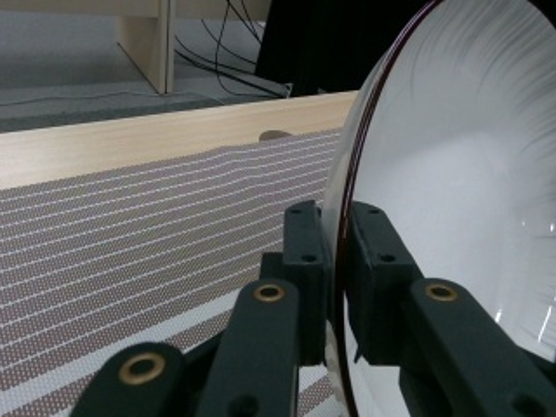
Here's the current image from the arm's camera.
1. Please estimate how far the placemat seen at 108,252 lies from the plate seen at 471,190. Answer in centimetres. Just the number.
23.2
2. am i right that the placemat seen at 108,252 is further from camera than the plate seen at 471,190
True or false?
True
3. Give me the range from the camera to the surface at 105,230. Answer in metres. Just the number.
0.281
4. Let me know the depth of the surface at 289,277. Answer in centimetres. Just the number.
7.9
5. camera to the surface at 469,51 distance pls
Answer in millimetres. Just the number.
137
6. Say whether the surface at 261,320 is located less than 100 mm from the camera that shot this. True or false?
True
